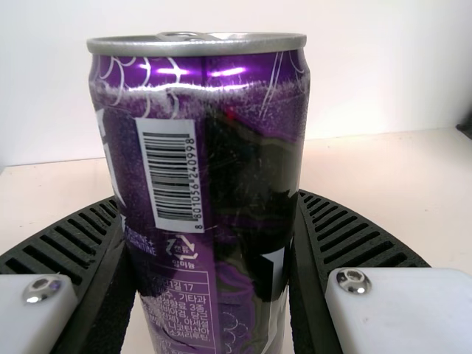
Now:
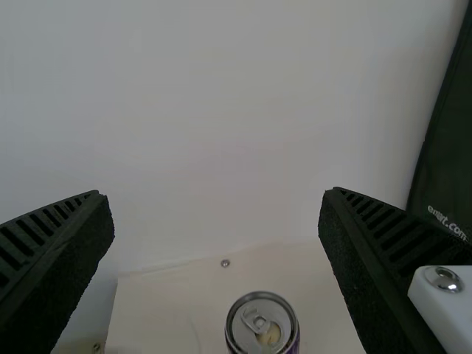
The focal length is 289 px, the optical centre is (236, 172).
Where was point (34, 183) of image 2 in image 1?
out of view
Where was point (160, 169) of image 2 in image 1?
out of view
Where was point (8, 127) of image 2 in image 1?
out of view
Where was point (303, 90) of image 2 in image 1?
out of view
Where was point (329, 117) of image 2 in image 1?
out of view
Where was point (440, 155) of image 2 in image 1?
out of view
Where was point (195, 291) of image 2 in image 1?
hidden
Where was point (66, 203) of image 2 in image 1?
on the gripper
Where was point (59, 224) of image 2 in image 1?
on the gripper
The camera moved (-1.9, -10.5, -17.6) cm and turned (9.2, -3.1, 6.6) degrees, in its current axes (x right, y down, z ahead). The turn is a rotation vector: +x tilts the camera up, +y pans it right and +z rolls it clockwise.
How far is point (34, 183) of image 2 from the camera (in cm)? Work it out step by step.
Same point in image 1: out of view, so can't triangulate
Estimated depth ≈ 34.5 cm
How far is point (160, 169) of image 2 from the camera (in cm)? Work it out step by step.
Same point in image 1: out of view, so can't triangulate
Estimated depth ≈ 36.8 cm
